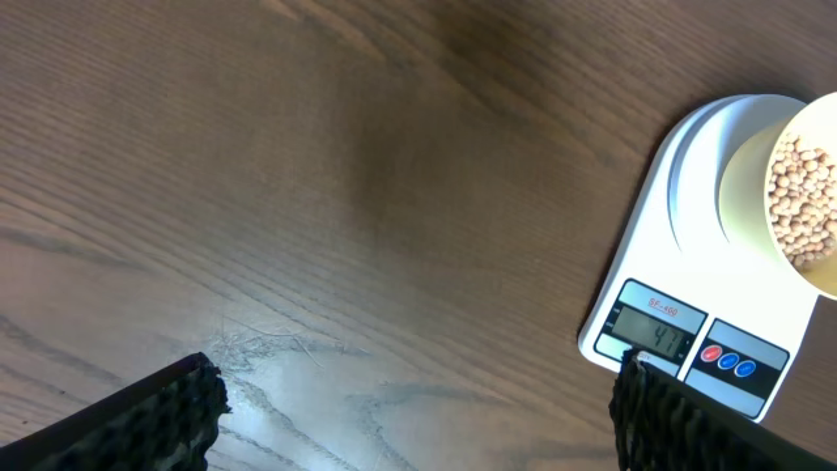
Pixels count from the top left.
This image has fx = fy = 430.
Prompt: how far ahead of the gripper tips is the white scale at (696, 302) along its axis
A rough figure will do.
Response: 17 cm.

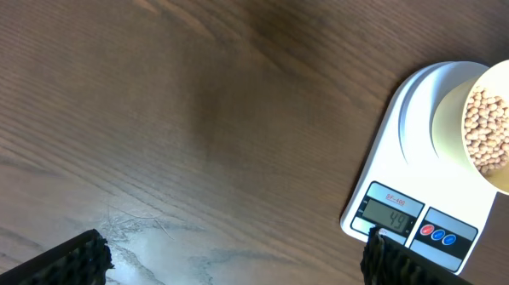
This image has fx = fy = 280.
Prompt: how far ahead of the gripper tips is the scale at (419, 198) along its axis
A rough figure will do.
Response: 17 cm.

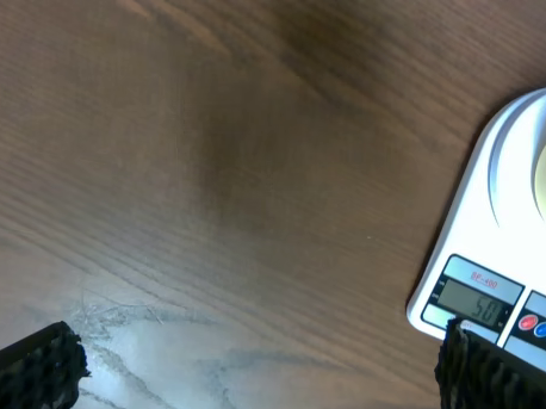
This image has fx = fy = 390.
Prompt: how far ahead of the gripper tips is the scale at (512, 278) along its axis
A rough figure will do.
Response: 17 cm.

